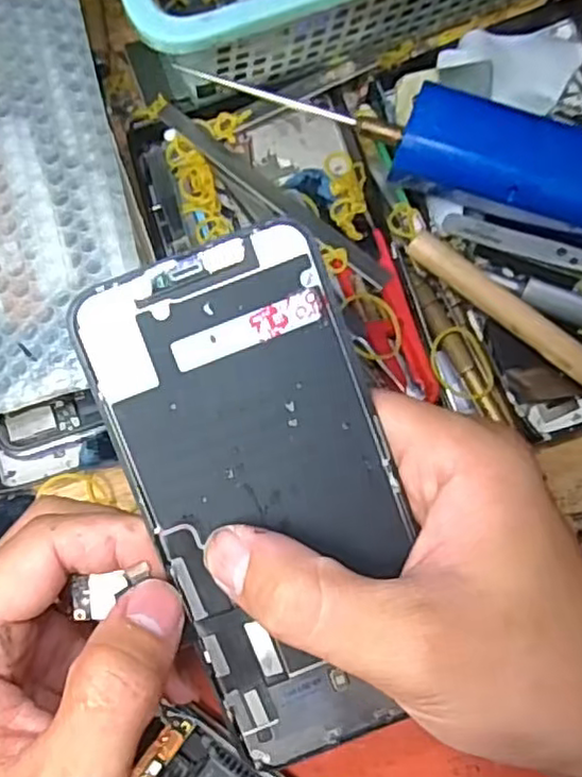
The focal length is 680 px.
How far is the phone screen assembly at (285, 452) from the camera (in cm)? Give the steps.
Endpoints: (185, 254), (368, 733)
Physical size ≈ 14.3 cm
Apparent size = √((368 − 185)² + (733 − 254)²) = 513 px
Depth = focal length × physical size ÷ apparent size = 680 × 14.3 ÷ 513 = 19.0 cm
